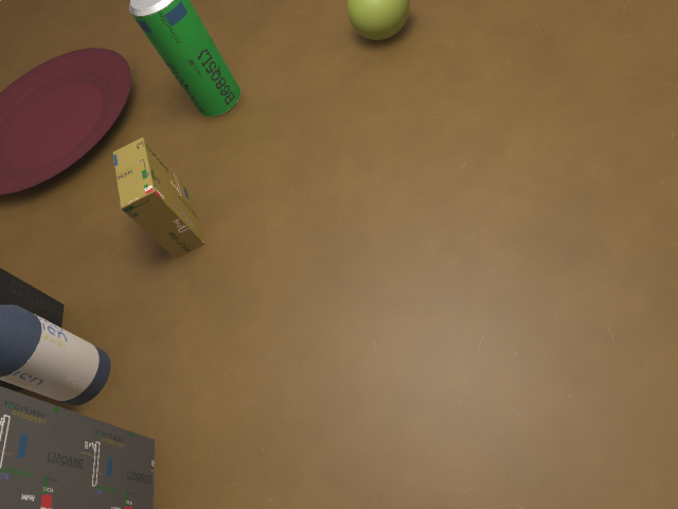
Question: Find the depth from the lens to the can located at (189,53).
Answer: ~0.49 m

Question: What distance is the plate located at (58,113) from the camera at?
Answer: ~0.65 m

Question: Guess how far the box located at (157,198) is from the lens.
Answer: ~0.41 m

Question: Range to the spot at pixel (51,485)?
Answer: ~0.28 m

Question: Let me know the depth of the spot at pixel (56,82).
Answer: ~0.68 m

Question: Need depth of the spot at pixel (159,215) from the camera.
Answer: ~0.42 m

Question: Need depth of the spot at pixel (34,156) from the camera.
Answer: ~0.62 m

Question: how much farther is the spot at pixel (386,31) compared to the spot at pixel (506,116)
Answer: ~0.07 m

